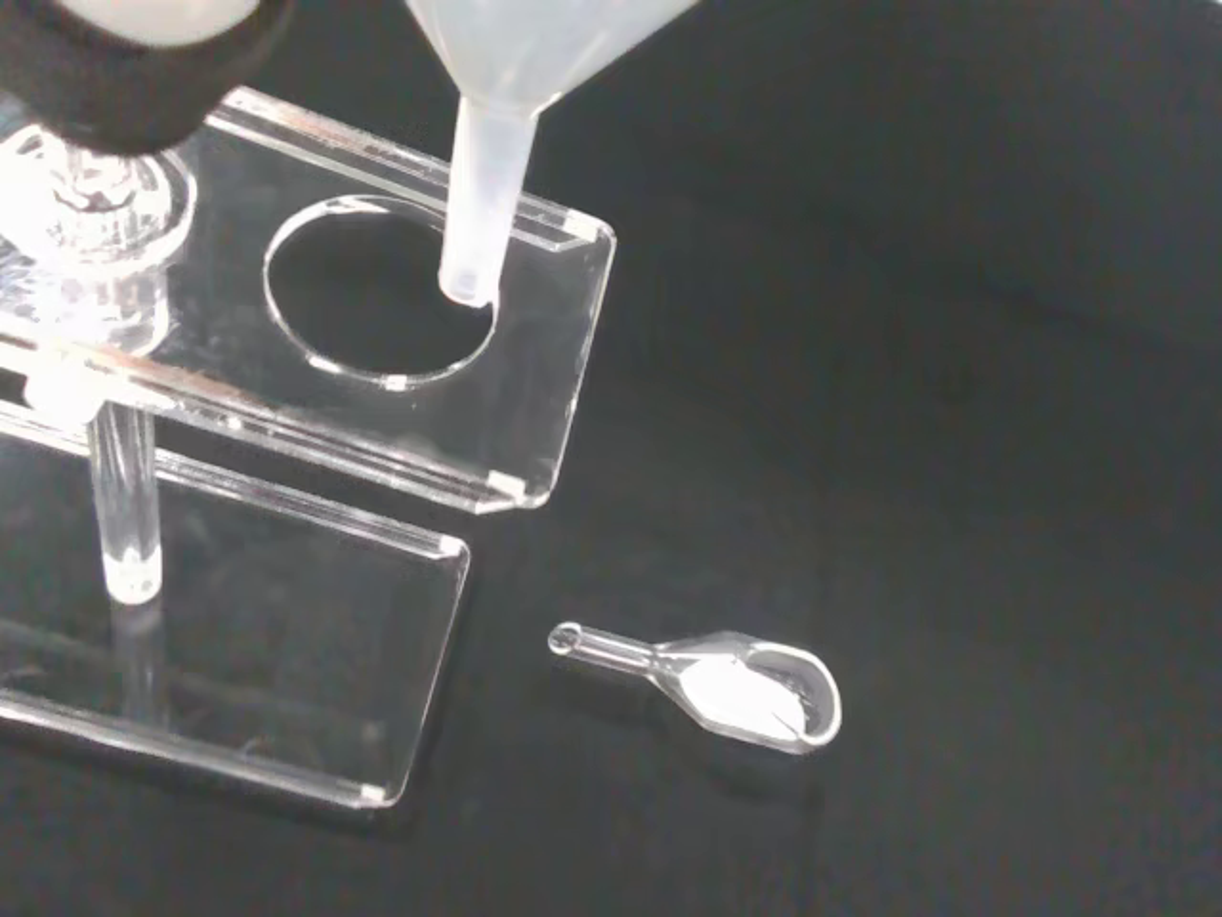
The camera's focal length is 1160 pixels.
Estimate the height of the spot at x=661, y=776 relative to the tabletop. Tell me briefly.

It's 0.0 cm up.

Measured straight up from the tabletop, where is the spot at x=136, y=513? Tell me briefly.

It's 6.0 cm up.

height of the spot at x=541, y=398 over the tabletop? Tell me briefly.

Its height is 18.8 cm.

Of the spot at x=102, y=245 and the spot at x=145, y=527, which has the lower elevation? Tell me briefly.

It's the spot at x=145, y=527.

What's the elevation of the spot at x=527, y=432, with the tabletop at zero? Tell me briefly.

Its height is 18.6 cm.

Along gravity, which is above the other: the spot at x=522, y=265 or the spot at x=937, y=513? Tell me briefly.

The spot at x=522, y=265 is higher.

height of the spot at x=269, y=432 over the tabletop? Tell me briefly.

It's 18.0 cm up.

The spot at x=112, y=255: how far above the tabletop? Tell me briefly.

Its height is 18.4 cm.

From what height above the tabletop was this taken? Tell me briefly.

The camera is at 37.2 cm.

